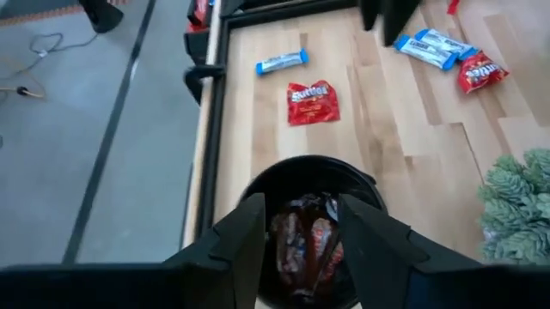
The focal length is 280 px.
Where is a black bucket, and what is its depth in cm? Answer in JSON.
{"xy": [306, 174], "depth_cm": 30.6}
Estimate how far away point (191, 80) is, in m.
0.50
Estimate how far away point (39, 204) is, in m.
1.53
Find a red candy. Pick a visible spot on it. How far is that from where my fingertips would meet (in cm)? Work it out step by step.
Where the fingertips would meet: at (303, 205), depth ≈ 11.0 cm
Red candy: at (482, 73), depth ≈ 38.7 cm
Forward = object depth − fingertip depth = 38.7 − 11.0 = 27.7 cm
Right of the fingertips ≈ 27.8 cm
Down from the fingertips ≈ -13.7 cm
Distance = √(forward² + right² + down²) = √(27.7² + 27.8² + (-13.7)²) = 41.6 cm
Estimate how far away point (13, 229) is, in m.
1.49
